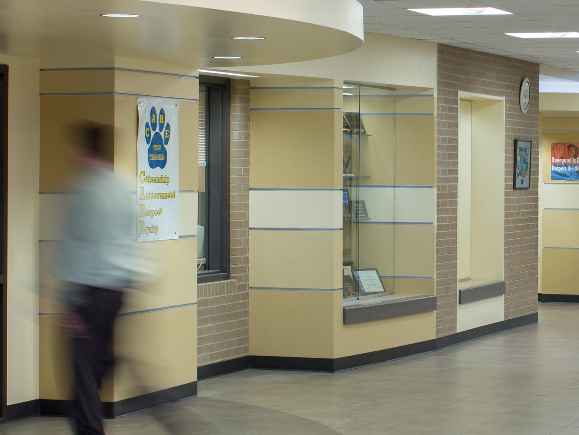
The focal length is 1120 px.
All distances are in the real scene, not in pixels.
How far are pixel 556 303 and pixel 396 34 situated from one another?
6.21m

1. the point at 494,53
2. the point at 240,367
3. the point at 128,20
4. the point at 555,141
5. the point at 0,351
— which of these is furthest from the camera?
the point at 555,141

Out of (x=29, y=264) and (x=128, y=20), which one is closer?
(x=128, y=20)

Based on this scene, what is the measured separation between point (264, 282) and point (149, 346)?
1916mm

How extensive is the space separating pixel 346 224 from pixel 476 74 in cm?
249

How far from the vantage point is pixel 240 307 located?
31.0 ft

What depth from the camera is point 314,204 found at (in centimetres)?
932

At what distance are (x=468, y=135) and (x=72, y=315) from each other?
7.19 m

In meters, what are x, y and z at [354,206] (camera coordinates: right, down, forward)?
(0.59, -0.10, 10.16)

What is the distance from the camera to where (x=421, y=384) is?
28.8ft

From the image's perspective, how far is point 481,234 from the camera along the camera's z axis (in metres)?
12.1

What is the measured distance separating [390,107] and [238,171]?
1.88 meters

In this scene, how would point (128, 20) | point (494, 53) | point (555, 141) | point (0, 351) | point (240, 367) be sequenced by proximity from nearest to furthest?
point (128, 20), point (0, 351), point (240, 367), point (494, 53), point (555, 141)

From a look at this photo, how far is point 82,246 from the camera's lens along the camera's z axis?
5.66m

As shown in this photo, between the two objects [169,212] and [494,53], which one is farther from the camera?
[494,53]

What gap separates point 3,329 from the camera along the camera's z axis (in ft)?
24.5

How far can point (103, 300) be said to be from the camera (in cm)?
570

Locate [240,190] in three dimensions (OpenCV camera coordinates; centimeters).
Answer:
(-40, -23, 945)

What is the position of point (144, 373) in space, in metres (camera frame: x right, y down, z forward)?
(-0.94, 1.02, 7.50)

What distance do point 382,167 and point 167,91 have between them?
10.4ft

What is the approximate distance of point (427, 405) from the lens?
7881 millimetres

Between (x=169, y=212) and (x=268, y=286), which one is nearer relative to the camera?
(x=169, y=212)

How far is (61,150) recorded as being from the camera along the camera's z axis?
758 centimetres
